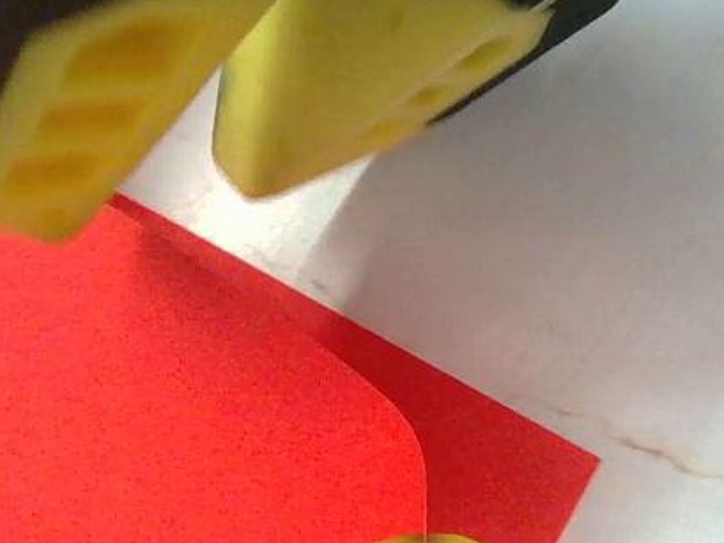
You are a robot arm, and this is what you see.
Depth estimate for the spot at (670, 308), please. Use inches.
5.4 in
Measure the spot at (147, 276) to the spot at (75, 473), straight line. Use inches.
1.8 in
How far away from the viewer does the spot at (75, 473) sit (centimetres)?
15.6 cm
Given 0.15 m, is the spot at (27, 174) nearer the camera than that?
yes
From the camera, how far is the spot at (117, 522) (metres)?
0.152 m
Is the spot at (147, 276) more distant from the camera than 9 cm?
yes
